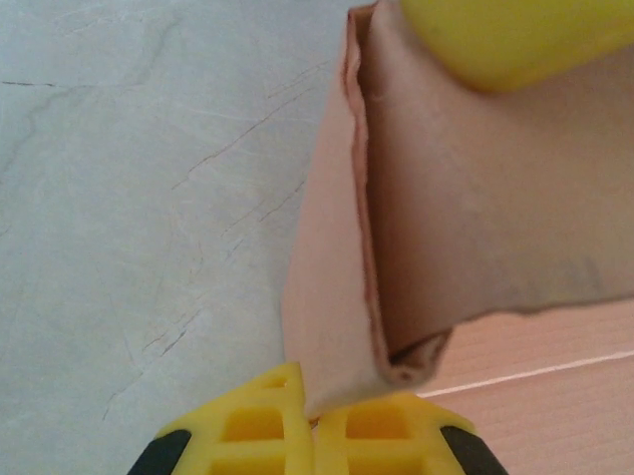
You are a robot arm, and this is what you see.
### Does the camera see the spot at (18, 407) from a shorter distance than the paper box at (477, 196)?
no

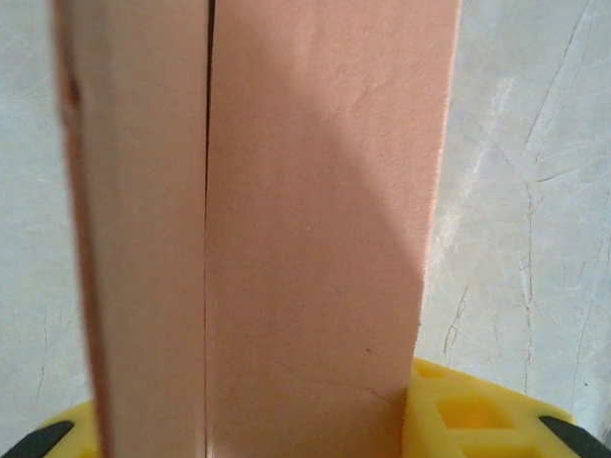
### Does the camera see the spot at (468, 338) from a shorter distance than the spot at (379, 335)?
no

